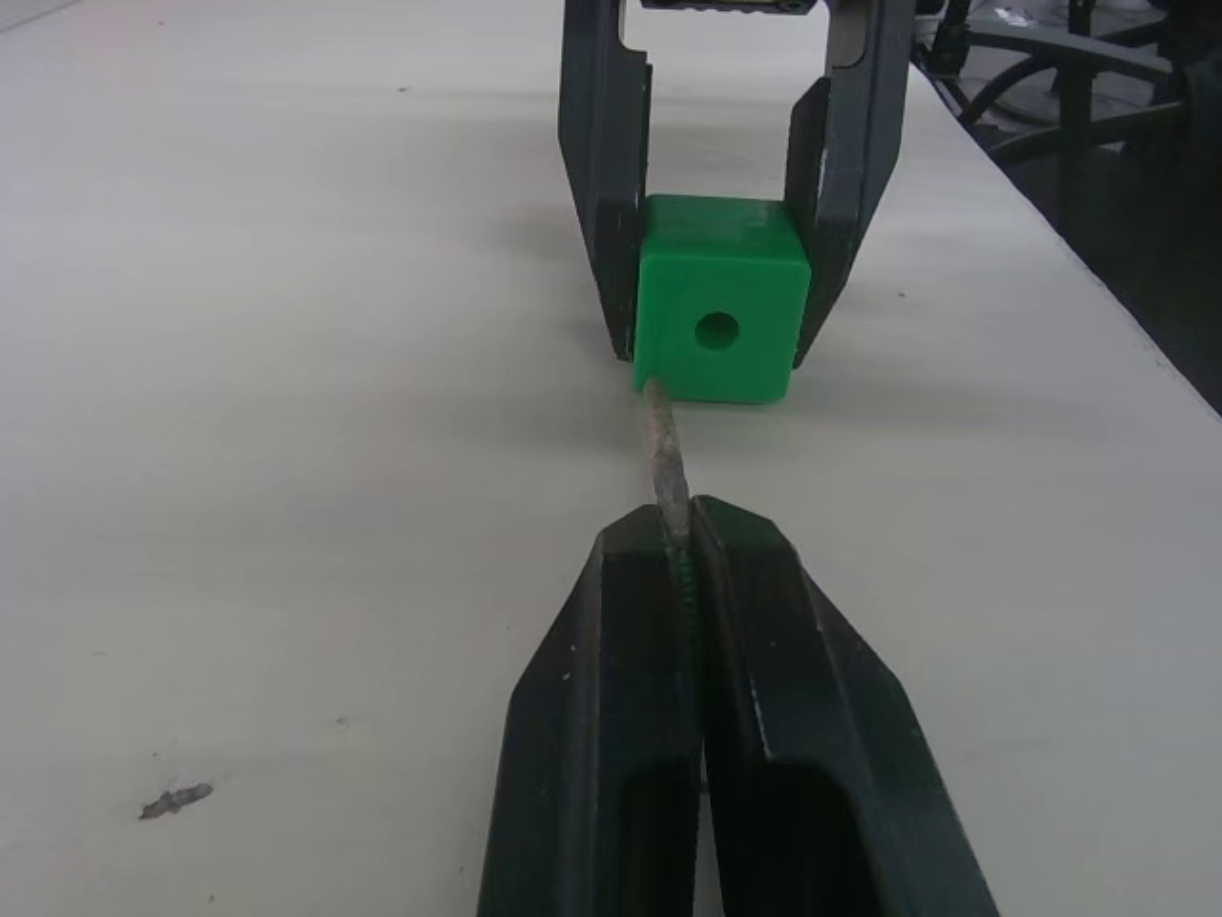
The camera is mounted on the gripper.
For a two-finger grasp, how wide is the threaded lime green block? Answer in a sentence.
Answer: A grasp on the threaded lime green block requires a jaw opening of about 0.027 m.
How far is the threaded lime green block from me, looking through this camera? Answer in a sentence.
Answer: From the lens, the threaded lime green block is about 0.120 m away.
